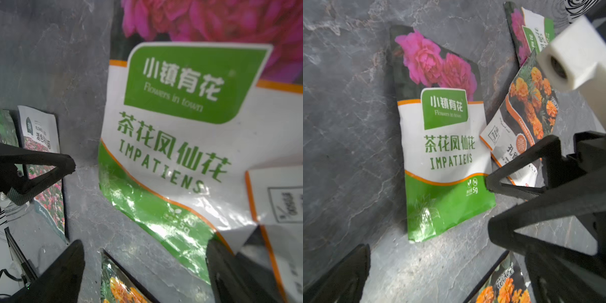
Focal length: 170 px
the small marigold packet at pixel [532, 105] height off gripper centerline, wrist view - Up by 3.8 cm.
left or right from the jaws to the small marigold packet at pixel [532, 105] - Right.
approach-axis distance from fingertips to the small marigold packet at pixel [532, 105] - 17.6 cm.
